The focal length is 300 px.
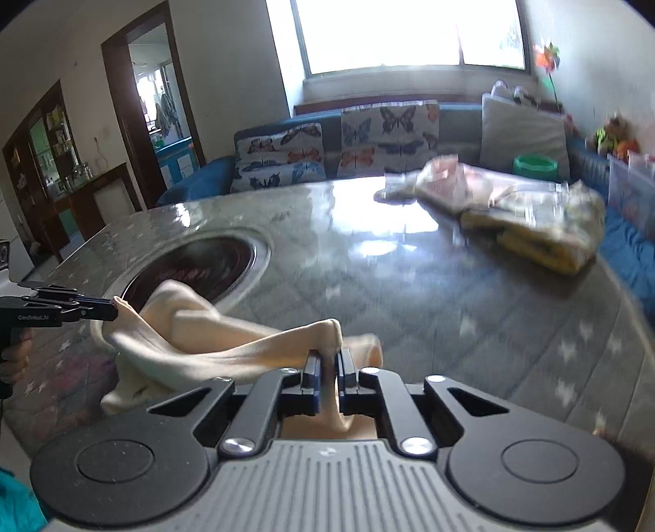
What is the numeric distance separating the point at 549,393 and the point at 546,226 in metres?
0.204

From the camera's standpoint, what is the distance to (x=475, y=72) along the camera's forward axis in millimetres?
1828

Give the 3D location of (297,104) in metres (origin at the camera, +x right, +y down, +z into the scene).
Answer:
(-0.232, -1.344, 2.001)

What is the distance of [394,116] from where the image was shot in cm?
154.8

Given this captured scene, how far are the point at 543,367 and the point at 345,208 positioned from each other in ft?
1.276

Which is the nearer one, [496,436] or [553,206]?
[496,436]

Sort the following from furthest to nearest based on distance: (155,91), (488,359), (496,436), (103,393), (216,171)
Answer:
(155,91) > (216,171) > (103,393) > (488,359) > (496,436)

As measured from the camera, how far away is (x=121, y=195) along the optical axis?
243.4 centimetres

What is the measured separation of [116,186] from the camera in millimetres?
2371

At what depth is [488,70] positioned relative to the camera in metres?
1.783

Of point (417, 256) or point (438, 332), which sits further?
point (417, 256)

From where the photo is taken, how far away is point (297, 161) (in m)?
1.758

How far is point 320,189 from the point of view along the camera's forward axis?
59.6cm

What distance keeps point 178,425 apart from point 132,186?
3095mm

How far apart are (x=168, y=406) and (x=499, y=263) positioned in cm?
34.6

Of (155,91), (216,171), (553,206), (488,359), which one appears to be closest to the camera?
(488,359)

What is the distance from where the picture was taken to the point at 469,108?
4.860ft

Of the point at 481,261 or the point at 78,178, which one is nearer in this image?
the point at 481,261

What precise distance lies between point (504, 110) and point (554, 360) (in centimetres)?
180.2

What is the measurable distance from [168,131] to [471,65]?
367.5 cm

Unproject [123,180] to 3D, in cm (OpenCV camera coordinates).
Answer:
(-195.6, -99.0, 231.0)

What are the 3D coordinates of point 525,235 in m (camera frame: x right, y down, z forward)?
(0.232, -0.056, 0.300)

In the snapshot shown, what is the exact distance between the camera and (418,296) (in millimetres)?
292
